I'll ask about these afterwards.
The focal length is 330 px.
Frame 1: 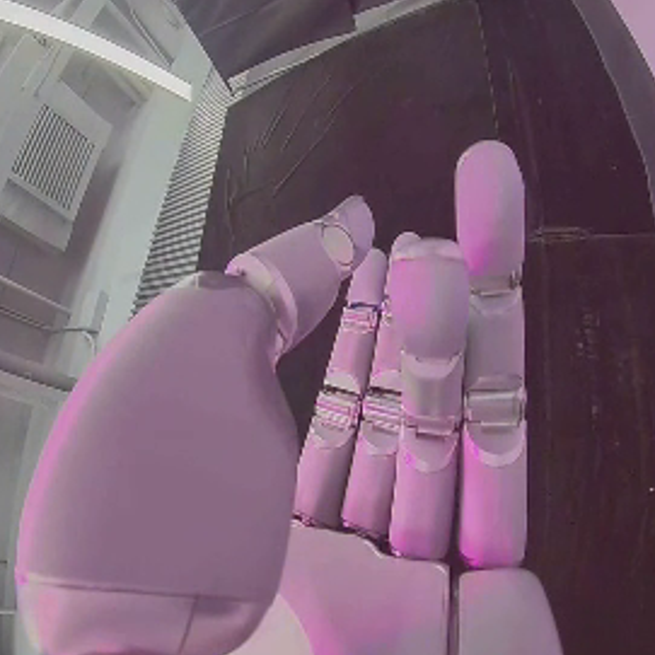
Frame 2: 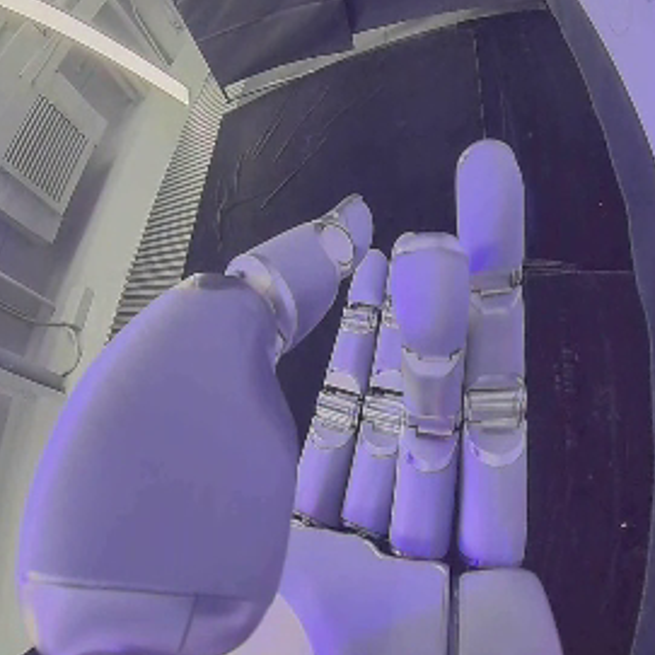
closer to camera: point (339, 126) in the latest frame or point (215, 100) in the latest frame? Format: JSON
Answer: {"value": "point (339, 126) in the latest frame"}
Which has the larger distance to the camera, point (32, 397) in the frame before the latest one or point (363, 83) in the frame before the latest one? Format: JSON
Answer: {"value": "point (32, 397) in the frame before the latest one"}
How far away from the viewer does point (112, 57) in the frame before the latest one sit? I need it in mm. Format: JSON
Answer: {"value_mm": 1133}
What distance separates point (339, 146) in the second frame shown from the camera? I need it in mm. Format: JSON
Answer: {"value_mm": 942}
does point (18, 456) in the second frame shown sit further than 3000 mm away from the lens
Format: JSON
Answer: {"value": false}
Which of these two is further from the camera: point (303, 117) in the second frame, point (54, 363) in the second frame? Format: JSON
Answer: {"value": "point (54, 363) in the second frame"}
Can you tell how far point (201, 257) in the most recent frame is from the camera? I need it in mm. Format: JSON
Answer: {"value_mm": 1058}
